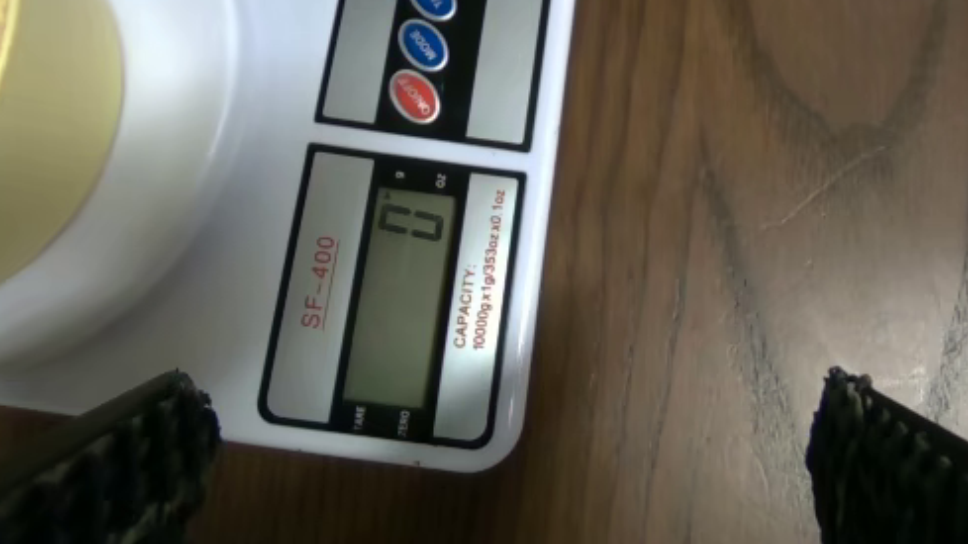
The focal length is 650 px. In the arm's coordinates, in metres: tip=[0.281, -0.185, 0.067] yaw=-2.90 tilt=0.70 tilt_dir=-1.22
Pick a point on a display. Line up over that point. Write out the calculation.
Display: pixel (408, 242)
Spot straight below the gripper: (539, 390)
Error right in the image ~ -0.031 m
Error up in the image ~ 0.037 m
Image right, in the arm's axes = (cos(yaw), sin(yaw)) = (cos(-2.90), sin(-2.90)) = (-0.971, -0.239)
Image up, in the arm's axes = (-sin(yaw), cos(yaw)) = (0.239, -0.971)
Move = error right * image right + error up * image up = -0.031 * (-0.971, -0.239) + 0.037 * (0.239, -0.971) = (0.039, -0.029) m
Goal = tip + move = (0.281, -0.185) + (0.039, -0.029) = (0.320, -0.214) m
Length of the move = sqrt(0.039**2 + (-0.029)**2) = 0.049 m
Lined up before moving (within 0.02 m)? 0.049 >= 0.02, so no
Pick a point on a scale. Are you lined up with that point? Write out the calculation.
Scale: pixel (295, 258)
Spot straight below the gripper: (539, 390)
Error right in the image ~ -0.058 m
Error up in the image ~ 0.032 m
Image right, in the arm's axes = (cos(yaw), sin(yaw)) = (cos(-2.90), sin(-2.90)) = (-0.971, -0.239)
Image up, in the arm's axes = (-sin(yaw), cos(yaw)) = (0.239, -0.971)
Move = error right * image right + error up * image up = -0.058 * (-0.971, -0.239) + 0.032 * (0.239, -0.971) = (0.064, -0.017) m
Goal = tip + move = (0.281, -0.185) + (0.064, -0.017) = (0.345, -0.202) m
Length of the move = sqrt(0.064**2 + (-0.017)**2) = 0.066 m
Lined up (within 0.02 m)? 0.066 >= 0.02, so no
